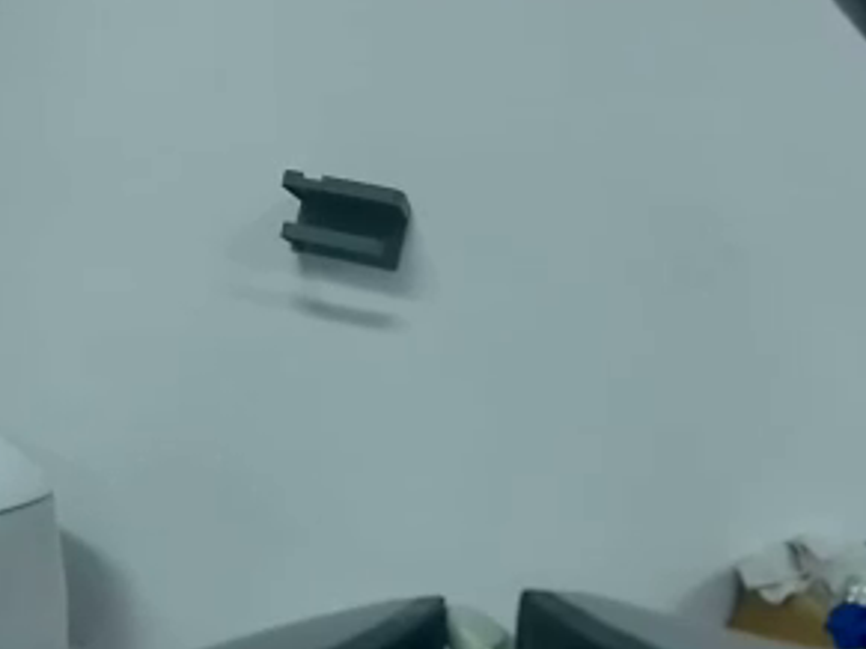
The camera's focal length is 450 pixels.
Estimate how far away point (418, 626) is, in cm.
9.5
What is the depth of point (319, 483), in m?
0.689
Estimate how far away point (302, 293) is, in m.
0.658
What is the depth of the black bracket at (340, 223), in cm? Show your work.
True span ≈ 10.8 cm
Endpoints: (334, 257), (350, 178)
Span in pixels = √((350 - 334)² + (257 - 178)²) = 81 px
Depth = focal length × true span / span in pixels = 450 × 10.8 / 81 = 60.0 cm
